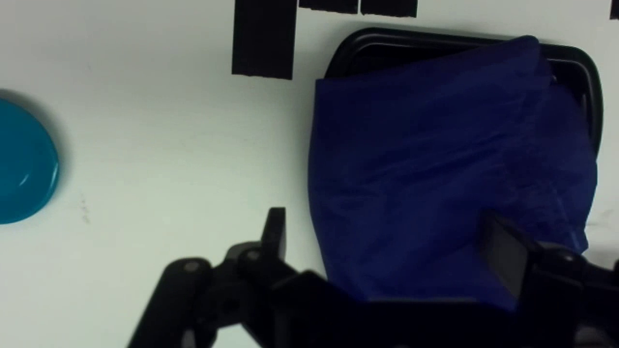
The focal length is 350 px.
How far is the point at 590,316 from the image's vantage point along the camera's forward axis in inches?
4.51

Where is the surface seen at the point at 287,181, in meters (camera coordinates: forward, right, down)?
(0.313, -0.021, 0.005)

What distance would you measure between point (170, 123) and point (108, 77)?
0.189 feet

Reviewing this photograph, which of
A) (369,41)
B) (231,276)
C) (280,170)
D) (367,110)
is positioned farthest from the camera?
(280,170)

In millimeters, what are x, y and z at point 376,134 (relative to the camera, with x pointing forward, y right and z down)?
(248, 45, -29)

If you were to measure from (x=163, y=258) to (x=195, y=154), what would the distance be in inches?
3.78

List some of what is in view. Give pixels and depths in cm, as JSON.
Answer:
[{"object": "blue cloth", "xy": [411, 169], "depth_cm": 26.0}, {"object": "black tray", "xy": [425, 38], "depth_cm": 28.1}, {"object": "table", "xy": [169, 144], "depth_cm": 29.4}]

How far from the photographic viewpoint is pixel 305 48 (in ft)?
0.977

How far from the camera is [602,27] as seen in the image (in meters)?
0.330

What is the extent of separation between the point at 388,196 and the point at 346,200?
0.105ft

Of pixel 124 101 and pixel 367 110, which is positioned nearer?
pixel 367 110

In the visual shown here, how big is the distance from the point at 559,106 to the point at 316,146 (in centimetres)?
21.0

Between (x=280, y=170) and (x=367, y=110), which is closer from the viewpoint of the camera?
(x=367, y=110)

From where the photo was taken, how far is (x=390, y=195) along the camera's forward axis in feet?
0.850

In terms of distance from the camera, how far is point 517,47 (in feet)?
0.854

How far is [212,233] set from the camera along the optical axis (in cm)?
31.1

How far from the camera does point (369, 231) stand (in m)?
0.262

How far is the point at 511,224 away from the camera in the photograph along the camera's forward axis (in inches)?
5.44
